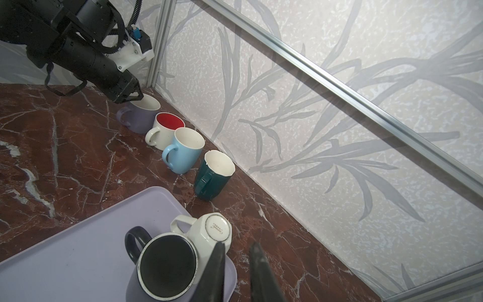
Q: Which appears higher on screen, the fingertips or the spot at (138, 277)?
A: the fingertips
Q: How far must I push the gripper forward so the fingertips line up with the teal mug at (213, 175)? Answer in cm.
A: 27 centimeters
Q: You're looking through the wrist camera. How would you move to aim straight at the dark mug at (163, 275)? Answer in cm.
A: 9 centimeters left, 14 centimeters down
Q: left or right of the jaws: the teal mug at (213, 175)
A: left
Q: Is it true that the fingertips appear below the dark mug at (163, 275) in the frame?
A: no
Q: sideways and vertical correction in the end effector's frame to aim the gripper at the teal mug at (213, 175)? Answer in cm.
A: 5 centimeters left, 13 centimeters down
